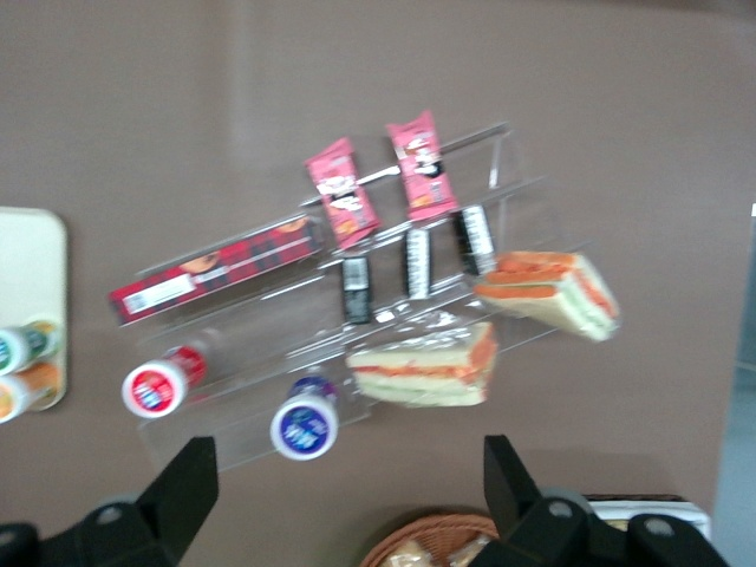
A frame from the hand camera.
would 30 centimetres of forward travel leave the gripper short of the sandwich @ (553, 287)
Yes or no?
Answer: No
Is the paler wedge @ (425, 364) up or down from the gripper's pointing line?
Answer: Move the gripper down.
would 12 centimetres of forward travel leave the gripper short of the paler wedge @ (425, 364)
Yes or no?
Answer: Yes
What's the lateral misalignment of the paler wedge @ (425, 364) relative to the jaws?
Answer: Estimate: 46 millimetres right.
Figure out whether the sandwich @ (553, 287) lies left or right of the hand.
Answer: My answer: right.
